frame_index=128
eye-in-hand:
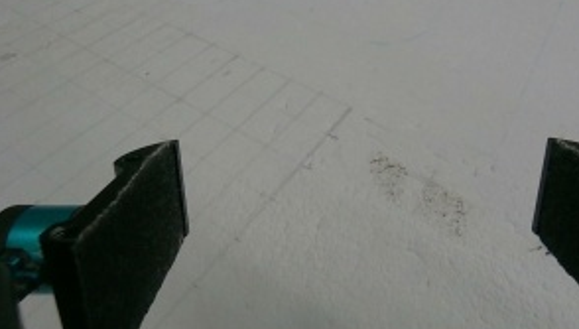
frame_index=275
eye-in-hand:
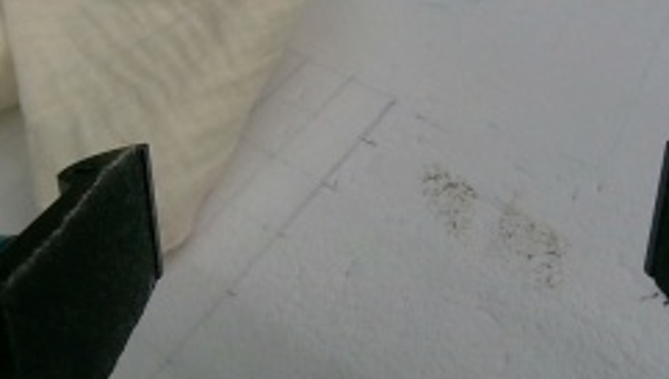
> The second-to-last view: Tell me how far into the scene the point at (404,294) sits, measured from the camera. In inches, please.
It's roughly 6.3 inches from the lens.
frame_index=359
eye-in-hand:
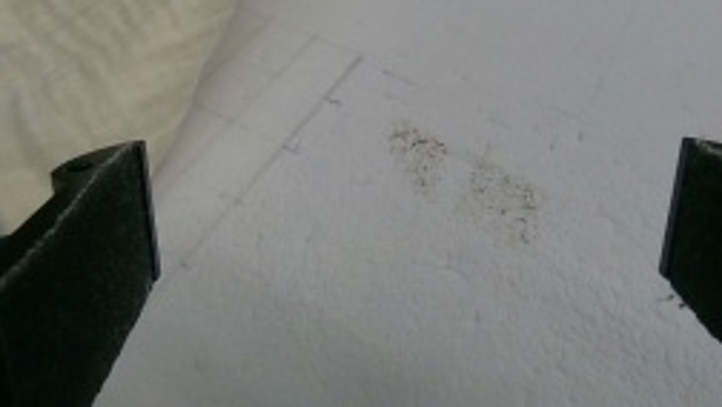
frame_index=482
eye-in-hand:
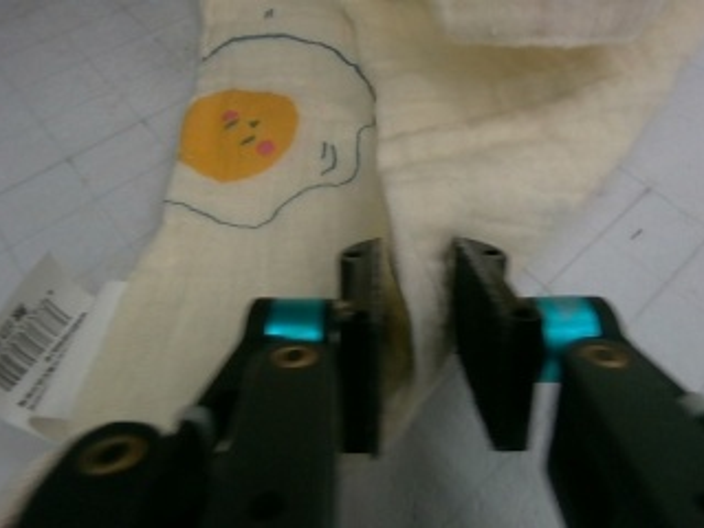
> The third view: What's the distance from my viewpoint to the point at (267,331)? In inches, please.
The depth is 6.1 inches.
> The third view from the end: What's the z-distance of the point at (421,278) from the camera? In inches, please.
About 6.8 inches from the camera.
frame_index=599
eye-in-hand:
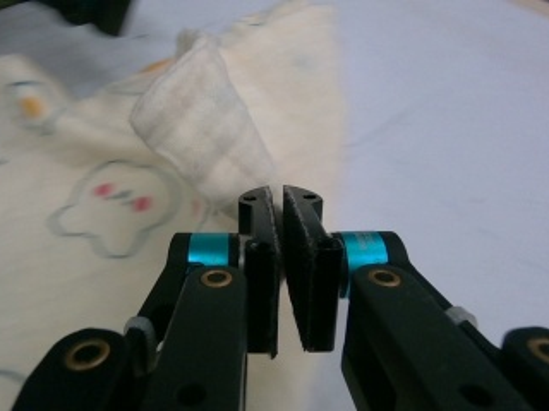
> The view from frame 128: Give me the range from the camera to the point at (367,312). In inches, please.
It's about 6.1 inches away.
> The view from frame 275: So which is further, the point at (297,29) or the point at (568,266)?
The point at (297,29), by depth.
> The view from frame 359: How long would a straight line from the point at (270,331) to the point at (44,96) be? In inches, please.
Roughly 3.5 inches in a straight line.
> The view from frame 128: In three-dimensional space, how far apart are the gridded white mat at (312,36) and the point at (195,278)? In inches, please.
approx 6.6 inches
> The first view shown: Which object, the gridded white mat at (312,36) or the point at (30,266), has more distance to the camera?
Farther: the gridded white mat at (312,36)
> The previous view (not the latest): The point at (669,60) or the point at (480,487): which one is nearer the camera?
The point at (480,487) is closer.
